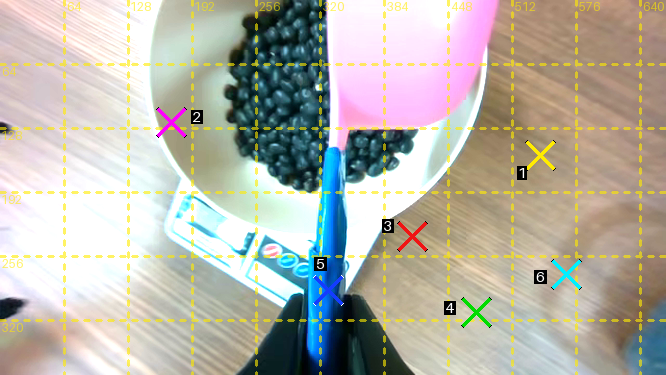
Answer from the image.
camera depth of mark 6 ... 0.242 m
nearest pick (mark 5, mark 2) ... Mark 5
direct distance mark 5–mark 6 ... 0.244 m
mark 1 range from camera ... 0.239 m
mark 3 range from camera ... 0.259 m
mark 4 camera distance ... 0.255 m
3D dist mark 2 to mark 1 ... 0.244 m
